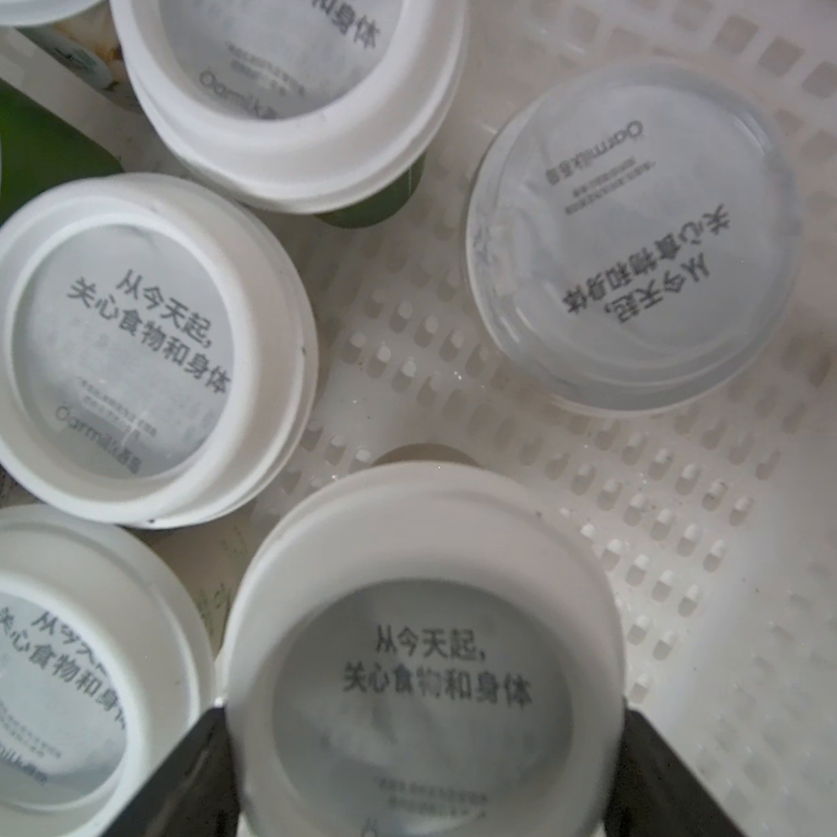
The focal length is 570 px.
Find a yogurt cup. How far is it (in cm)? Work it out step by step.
Location: (296, 26)
Endpoints: (129, 69), (461, 69)
Size in the image = 461 - 129 = 332 px
Real size ≈ 6.5 cm
Distance from the camera = focal length × real size / size in the image = 570 × 6.5 / 332 = 11.2 cm
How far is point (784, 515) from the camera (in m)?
0.179
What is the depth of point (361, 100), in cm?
10.9
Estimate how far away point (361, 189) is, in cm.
12.0
